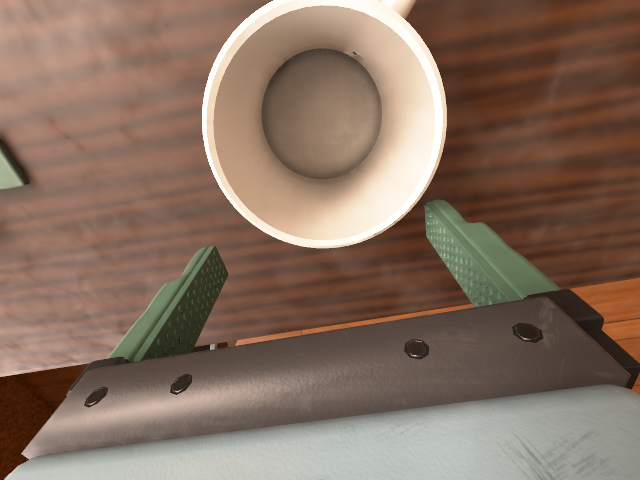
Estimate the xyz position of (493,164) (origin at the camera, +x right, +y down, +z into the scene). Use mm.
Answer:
(125, -54, 206)

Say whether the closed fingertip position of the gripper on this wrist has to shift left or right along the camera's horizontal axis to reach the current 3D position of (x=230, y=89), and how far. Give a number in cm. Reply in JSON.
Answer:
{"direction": "left", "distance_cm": 3.5}

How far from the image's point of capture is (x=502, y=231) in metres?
0.231

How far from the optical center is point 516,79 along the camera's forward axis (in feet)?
0.592

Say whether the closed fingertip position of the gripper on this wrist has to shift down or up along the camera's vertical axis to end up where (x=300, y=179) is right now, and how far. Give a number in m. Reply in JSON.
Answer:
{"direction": "up", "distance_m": 0.042}

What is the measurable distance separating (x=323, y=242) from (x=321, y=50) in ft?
0.393

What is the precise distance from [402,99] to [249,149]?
0.263 ft

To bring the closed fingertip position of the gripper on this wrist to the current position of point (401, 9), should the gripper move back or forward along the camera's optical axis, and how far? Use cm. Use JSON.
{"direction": "back", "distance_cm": 5.5}

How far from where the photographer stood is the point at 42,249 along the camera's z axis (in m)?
0.236

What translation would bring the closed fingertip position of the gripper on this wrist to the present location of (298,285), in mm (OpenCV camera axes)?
(-19, 40, 103)

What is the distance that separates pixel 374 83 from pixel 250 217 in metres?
0.121

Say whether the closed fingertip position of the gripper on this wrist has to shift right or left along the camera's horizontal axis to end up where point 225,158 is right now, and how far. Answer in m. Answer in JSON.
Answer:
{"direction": "left", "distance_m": 0.038}

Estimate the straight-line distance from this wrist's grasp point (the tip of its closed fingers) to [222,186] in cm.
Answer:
5.9

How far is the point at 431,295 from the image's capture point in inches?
10.30

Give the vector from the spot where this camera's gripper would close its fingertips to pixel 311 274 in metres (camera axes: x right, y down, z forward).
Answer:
(-0.007, 0.030, 0.097)

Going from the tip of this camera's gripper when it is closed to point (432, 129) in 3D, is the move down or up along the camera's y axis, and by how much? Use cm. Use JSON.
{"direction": "up", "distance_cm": 4.2}

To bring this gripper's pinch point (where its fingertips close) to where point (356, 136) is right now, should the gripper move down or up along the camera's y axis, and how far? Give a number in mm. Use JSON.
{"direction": "up", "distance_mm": 69}

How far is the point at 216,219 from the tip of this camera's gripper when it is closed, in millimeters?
110

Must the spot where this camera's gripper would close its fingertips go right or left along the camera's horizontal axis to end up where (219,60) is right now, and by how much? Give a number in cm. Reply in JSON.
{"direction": "left", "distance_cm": 3.3}

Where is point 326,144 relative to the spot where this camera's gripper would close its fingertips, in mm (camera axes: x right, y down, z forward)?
(4, -65, 40)
